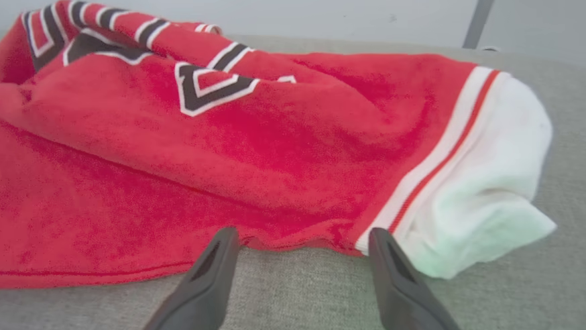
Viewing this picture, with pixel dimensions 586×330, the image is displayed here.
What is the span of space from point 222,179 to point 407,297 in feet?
0.311

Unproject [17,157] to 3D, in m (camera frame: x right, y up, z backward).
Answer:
(-0.134, 0.003, -0.160)

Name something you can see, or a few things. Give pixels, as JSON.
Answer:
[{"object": "white sleeve", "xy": [489, 207]}]

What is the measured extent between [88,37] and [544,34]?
0.569 m

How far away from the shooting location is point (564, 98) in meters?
0.248

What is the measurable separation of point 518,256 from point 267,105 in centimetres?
14.0

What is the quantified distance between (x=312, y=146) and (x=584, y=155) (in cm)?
18.1

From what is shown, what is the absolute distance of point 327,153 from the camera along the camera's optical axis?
0.154 metres

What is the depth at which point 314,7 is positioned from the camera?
457mm

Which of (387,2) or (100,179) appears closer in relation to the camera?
(100,179)

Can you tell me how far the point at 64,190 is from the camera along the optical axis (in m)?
0.157

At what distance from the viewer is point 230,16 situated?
480 mm

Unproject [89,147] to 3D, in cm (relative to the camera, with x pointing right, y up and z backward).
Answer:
(-9.0, 0.7, -14.8)

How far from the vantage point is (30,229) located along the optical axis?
0.491 feet

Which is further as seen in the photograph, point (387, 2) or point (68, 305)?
point (387, 2)

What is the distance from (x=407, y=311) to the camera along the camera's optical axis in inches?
2.95

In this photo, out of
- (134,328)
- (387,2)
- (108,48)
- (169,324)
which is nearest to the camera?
(169,324)

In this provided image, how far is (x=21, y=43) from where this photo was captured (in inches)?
7.31
